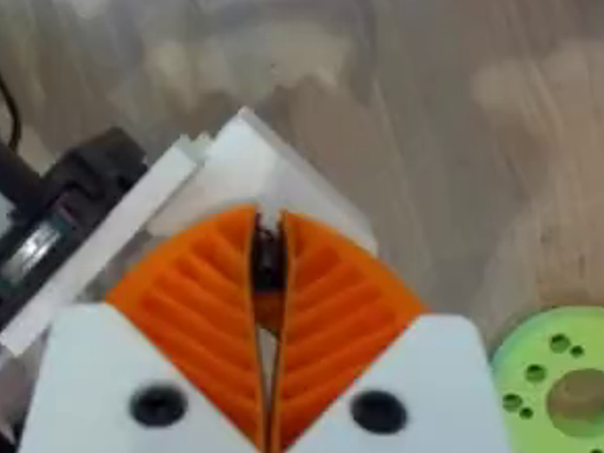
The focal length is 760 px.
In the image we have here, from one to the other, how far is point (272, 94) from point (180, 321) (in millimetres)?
223

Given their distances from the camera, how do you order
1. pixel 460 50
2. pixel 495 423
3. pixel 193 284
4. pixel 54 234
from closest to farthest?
pixel 495 423, pixel 193 284, pixel 54 234, pixel 460 50

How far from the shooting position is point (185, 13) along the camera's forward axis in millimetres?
360

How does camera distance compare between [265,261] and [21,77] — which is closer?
[265,261]

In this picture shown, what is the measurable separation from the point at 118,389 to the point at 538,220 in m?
0.280

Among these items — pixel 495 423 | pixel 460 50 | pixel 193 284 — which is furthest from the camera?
pixel 460 50

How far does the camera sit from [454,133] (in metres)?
0.365

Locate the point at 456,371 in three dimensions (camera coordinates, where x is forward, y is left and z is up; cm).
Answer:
(14.9, -2.9, -2.8)

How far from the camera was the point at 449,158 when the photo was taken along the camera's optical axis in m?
0.369

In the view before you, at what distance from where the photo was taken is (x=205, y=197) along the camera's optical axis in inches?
7.78

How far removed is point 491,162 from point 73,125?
20.9 centimetres

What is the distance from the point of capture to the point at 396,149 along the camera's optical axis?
0.370 metres

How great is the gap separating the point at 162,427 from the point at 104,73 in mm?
277

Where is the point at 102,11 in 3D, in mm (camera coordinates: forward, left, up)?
(363, 98, 106)

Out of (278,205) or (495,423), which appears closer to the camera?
(495,423)

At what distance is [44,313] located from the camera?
0.190 m

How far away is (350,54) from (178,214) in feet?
0.613

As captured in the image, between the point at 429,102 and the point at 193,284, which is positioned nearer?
the point at 193,284

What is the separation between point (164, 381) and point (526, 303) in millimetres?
281

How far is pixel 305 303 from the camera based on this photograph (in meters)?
0.171

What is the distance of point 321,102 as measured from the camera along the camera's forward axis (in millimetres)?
367

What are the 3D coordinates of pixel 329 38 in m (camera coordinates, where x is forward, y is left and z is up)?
(0.358, -0.013, 0.089)

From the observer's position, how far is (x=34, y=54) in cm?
37.2
